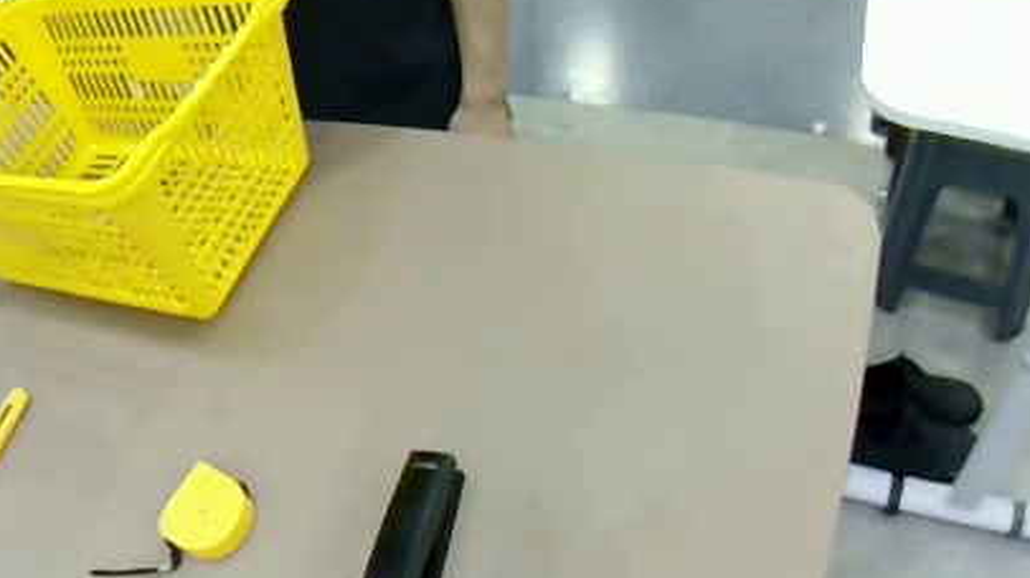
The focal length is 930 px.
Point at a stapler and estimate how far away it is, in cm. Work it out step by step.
Pixel: (414, 548)
Edges: (377, 538), (446, 556)
Apparent span = √((446 - 377)² + (556 - 538)²) = 71 px
Actual span ≈ 4.2 cm
Depth = focal length × actual span / apparent span = 930 × 4.2 / 71 = 55.0 cm
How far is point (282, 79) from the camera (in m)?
0.707
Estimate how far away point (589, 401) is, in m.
0.605
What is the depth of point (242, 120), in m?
0.678
